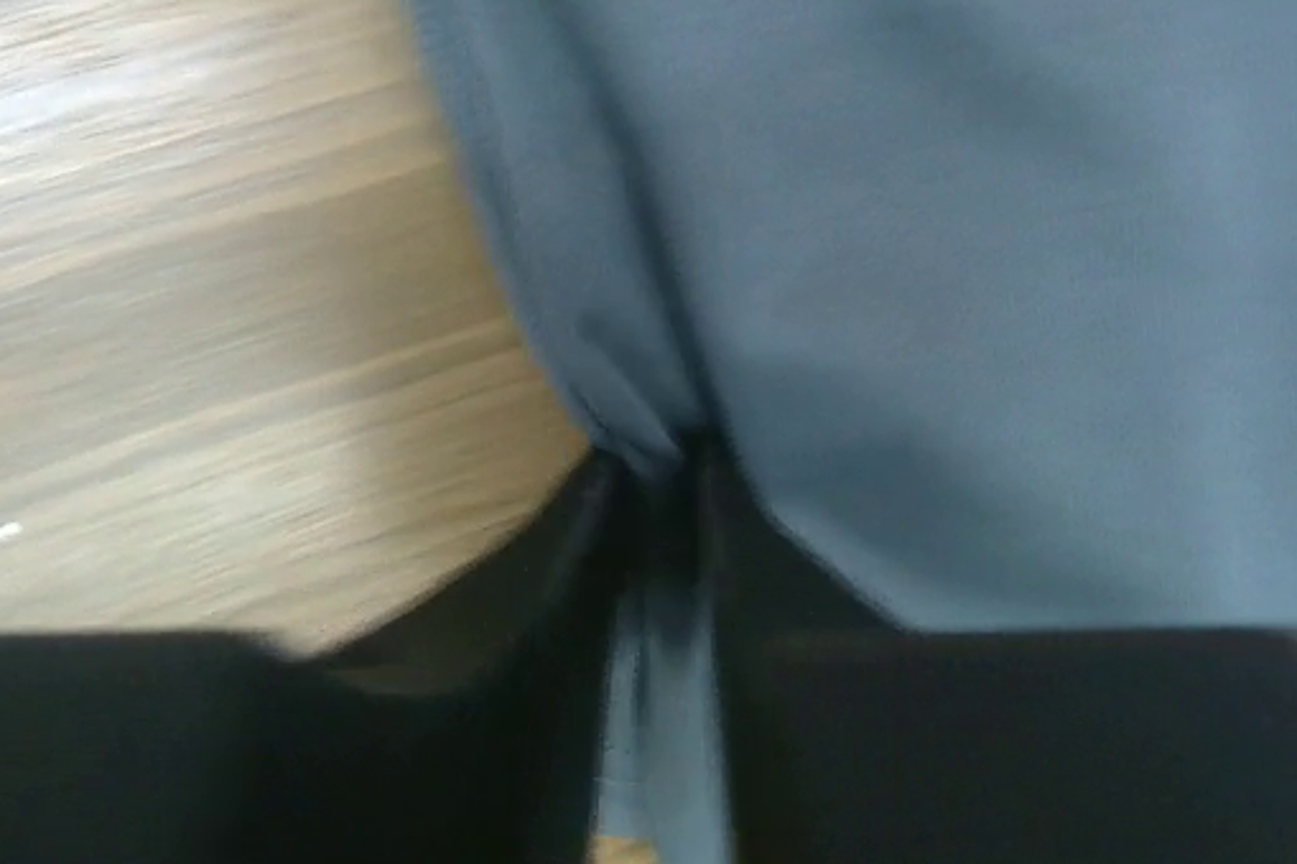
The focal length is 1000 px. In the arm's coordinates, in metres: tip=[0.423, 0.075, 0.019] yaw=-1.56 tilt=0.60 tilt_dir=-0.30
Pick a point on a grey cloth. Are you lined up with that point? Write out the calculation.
Grey cloth: pixel (977, 110)
Going straight down, the gripper lands at: (654, 458)
Gap right in the picture ≈ 0.051 m
Gap up in the picture ≈ 0.049 m
Picture right, in the arm's axes = (cos(yaw), sin(yaw)) = (cos(-1.56), sin(-1.56)) = (0.011, -1.000)
Picture up, in the arm's axes = (-sin(yaw), cos(yaw)) = (1.000, 0.011)
Move = gap right × picture right + gap up × picture up = 0.051 × (0.011, -1.000) + 0.049 × (1.000, 0.011) = (0.050, -0.050) m
Goal = tip + move = (0.423, 0.075) + (0.050, -0.050) = (0.473, 0.025) m
Distance to move = √(0.050² + (-0.050)²) = 0.071 m
Lined up (within 0.02 m)? 0.071 ≥ 0.02, so no
